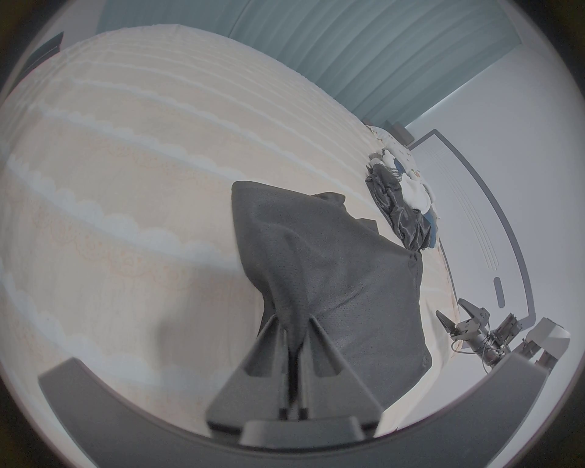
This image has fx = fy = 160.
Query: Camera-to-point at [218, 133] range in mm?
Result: approx. 142 millimetres
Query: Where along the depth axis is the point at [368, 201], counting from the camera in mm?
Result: approx. 287 millimetres
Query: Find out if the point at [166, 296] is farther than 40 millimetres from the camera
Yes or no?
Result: yes
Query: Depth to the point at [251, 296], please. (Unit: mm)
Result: approx. 99 millimetres
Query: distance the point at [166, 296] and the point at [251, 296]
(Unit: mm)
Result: approx. 52 millimetres
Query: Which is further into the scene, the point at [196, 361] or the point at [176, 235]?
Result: the point at [176, 235]
